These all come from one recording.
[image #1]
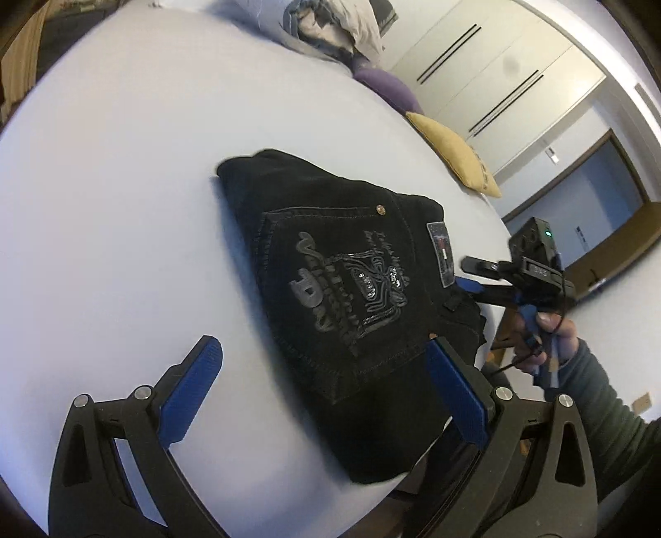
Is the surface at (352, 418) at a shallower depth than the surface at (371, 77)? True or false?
true
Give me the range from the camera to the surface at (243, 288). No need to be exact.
roughly 16 cm
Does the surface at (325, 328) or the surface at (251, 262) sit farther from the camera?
the surface at (251, 262)
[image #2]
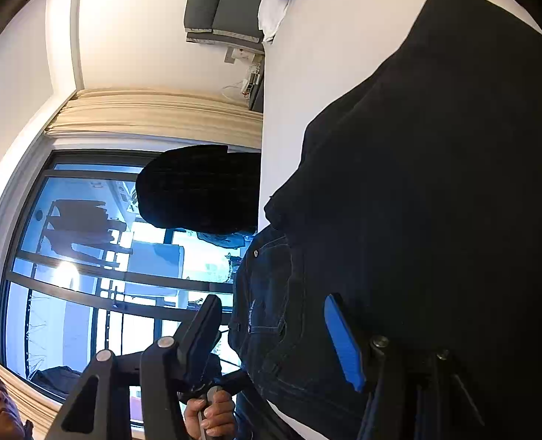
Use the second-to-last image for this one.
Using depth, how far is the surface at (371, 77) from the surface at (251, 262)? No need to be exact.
roughly 111 cm
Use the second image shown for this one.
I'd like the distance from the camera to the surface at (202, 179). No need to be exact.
roughly 113 cm
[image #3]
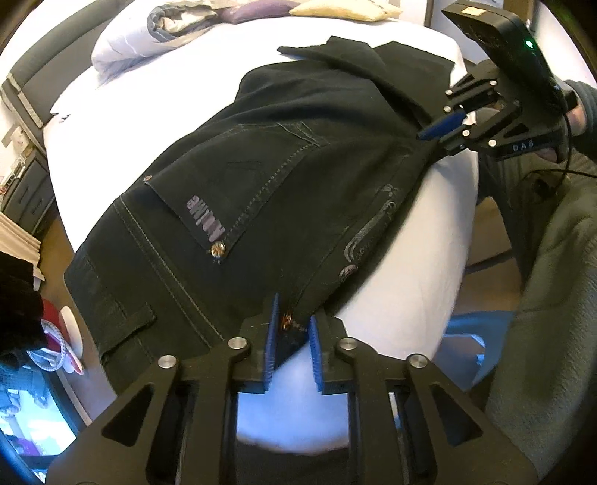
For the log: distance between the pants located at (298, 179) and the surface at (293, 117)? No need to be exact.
roughly 6 cm
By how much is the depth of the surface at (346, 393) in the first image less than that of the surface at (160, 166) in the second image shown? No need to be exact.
101 cm
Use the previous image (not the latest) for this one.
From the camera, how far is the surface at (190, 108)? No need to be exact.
roughly 157 cm
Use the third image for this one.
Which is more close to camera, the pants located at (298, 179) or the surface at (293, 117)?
the pants located at (298, 179)
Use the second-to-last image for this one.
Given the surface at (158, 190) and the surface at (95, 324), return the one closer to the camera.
the surface at (158, 190)
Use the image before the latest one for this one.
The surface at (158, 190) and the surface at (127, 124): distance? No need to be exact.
roughly 81 cm
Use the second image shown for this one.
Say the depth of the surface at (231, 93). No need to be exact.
roughly 185 cm
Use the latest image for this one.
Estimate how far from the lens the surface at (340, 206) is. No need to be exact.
roughly 14 cm
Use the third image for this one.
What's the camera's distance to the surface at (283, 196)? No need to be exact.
roughly 13 cm
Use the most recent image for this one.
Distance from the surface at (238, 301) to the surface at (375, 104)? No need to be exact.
roughly 19 cm
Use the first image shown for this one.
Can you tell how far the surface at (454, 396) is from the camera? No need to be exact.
roughly 8 cm
